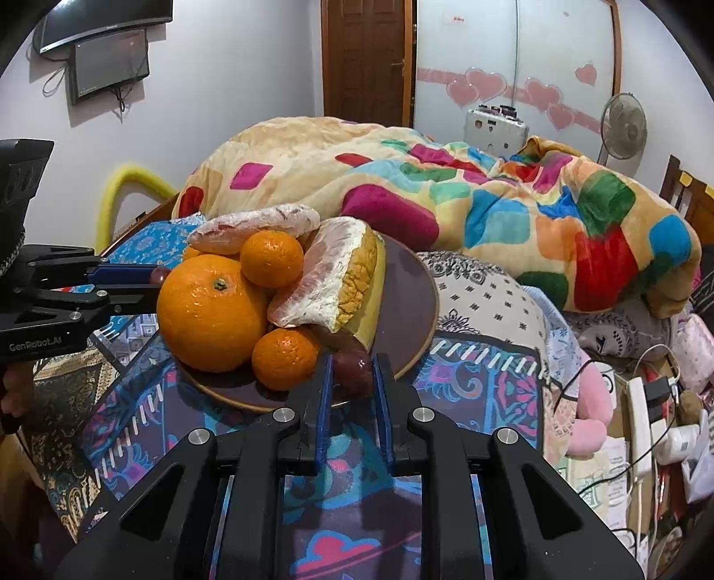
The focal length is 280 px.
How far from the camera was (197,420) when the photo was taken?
0.436 feet

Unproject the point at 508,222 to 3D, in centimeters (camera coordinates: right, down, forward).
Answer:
(26.9, -12.4, 39.9)

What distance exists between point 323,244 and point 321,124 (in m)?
0.82

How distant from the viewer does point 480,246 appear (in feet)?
1.31

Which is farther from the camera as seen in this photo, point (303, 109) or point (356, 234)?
point (303, 109)

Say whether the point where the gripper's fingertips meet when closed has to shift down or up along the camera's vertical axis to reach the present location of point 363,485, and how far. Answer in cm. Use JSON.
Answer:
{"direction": "down", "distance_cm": 5.6}

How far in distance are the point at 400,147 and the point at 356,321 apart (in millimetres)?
753

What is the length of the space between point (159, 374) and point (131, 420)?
0.04 meters

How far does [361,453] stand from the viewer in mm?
125

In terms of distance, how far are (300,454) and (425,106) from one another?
2066mm

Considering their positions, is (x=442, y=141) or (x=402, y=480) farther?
(x=442, y=141)

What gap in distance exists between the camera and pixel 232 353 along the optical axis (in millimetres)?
128

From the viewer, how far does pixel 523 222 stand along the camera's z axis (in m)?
0.39

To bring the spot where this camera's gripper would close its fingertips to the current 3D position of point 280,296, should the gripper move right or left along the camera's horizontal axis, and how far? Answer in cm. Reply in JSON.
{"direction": "left", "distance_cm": 3.7}

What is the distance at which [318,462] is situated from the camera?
67mm

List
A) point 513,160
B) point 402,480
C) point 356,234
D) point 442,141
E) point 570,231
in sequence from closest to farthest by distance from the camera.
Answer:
1. point 402,480
2. point 356,234
3. point 570,231
4. point 513,160
5. point 442,141

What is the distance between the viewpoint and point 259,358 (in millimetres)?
128

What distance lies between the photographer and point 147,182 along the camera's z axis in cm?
99.3

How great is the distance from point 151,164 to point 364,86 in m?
1.98

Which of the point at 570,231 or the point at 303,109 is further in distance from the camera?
the point at 303,109

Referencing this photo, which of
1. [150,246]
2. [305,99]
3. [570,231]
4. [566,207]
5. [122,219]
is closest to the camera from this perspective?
[150,246]

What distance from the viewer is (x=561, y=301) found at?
0.35 meters

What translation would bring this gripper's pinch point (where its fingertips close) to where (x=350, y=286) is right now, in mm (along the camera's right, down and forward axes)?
(0, -41, 5)

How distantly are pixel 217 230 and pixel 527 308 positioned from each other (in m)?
0.24

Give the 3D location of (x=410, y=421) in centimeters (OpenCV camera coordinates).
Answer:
(1.8, 3.7, 7.5)

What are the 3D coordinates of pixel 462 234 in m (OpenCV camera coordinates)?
(0.183, -0.098, 0.408)

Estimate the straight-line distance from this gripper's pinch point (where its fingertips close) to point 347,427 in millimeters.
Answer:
34
